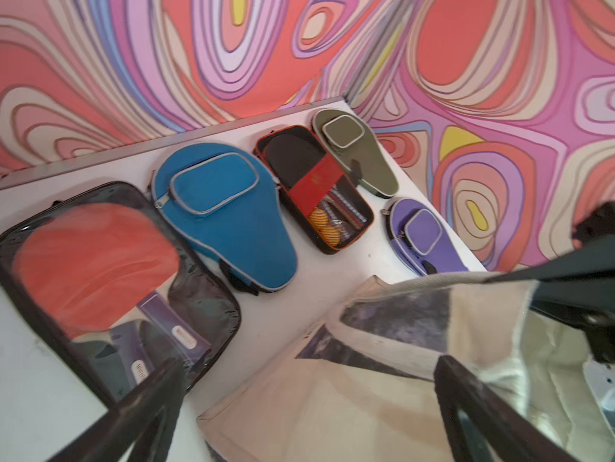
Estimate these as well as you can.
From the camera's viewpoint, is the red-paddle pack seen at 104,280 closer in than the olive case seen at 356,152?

Yes

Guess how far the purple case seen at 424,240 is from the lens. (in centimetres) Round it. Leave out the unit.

62

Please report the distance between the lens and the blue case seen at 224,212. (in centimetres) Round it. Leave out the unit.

43

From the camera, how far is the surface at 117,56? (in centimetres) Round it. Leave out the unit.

35

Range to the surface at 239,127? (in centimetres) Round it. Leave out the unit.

60

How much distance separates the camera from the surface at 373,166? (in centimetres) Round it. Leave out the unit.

69

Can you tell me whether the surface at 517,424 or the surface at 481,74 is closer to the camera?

surface at 517,424

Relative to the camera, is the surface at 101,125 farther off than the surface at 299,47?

No

